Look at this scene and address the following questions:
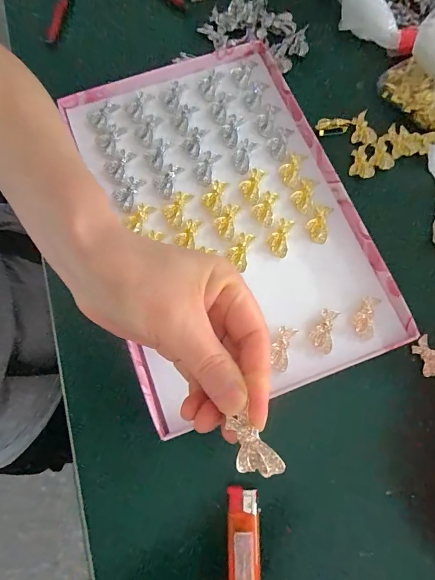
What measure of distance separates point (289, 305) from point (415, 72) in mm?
229

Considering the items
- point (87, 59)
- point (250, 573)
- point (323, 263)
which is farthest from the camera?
point (87, 59)

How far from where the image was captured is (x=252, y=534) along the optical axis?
0.235m

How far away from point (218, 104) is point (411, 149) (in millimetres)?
169

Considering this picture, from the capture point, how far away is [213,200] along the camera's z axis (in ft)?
0.978

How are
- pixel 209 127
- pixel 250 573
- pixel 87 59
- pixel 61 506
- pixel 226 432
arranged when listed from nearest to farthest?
pixel 226 432, pixel 250 573, pixel 209 127, pixel 87 59, pixel 61 506

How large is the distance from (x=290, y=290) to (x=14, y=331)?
10.79 inches

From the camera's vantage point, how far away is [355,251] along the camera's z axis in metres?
0.278

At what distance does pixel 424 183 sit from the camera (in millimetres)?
312

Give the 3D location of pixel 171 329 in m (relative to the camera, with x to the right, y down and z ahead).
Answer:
(-0.023, 0.019, 0.180)

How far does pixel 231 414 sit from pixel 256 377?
2.0 centimetres

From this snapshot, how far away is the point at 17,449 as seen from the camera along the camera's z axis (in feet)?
1.384

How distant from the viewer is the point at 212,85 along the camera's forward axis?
0.321 m

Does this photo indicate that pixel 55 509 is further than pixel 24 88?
Yes

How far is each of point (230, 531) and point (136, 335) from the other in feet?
0.482

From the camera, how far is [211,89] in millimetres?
320

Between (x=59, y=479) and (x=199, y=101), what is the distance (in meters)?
0.992

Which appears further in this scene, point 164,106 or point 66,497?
point 66,497

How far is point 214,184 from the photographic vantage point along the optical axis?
0.994ft

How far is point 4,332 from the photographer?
0.364m

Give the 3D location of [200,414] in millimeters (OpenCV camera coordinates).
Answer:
(-8, 60, 178)

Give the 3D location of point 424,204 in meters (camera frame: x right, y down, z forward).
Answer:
(0.180, -0.074, 0.322)
